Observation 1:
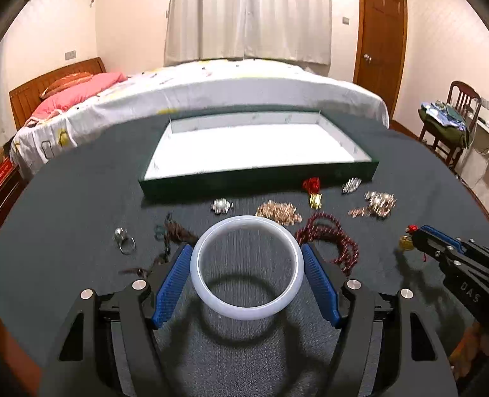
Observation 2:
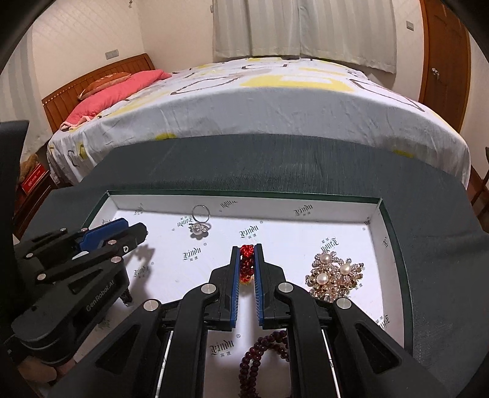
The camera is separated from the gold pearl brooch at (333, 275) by 5.1 inches.
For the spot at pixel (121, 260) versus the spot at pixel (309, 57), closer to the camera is the spot at pixel (121, 260).
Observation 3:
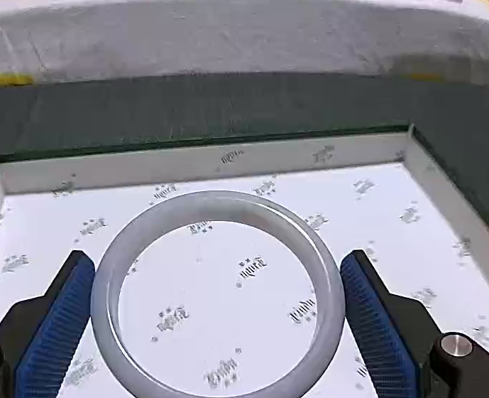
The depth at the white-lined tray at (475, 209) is 10.7 inches.
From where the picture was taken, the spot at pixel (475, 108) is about 18.8 inches away.
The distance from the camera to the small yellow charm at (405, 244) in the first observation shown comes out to 5.8 inches.
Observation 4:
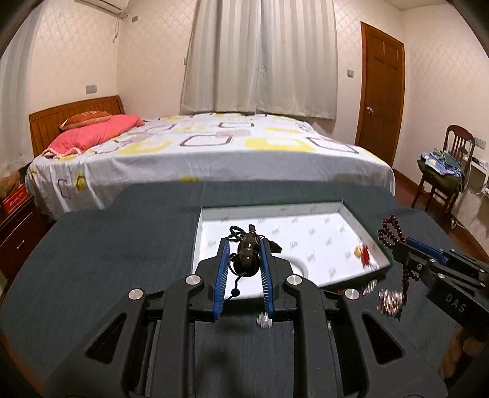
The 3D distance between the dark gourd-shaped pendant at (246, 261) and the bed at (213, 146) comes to 24.1 inches.
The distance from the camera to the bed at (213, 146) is 26.4 inches.
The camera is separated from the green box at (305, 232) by 14.2 inches.
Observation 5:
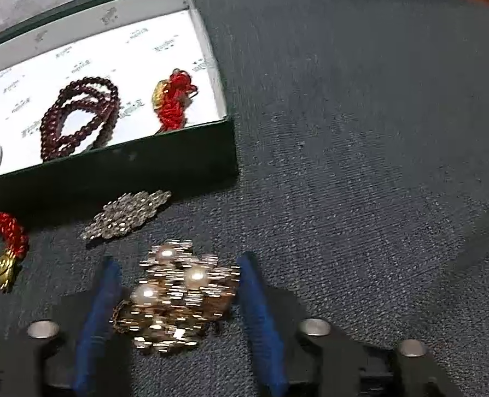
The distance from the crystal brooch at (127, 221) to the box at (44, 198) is 1.8 inches.
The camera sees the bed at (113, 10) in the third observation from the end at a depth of 19.1 inches.
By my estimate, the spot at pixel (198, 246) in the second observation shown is 6.9 inches from the camera.
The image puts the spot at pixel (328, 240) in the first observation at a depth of 7.2 inches.
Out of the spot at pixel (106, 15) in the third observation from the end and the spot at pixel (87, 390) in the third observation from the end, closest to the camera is the spot at pixel (87, 390) in the third observation from the end.
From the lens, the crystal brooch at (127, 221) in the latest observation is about 5.6 inches away.
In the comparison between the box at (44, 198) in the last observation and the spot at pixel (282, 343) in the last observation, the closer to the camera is the spot at pixel (282, 343) in the last observation.
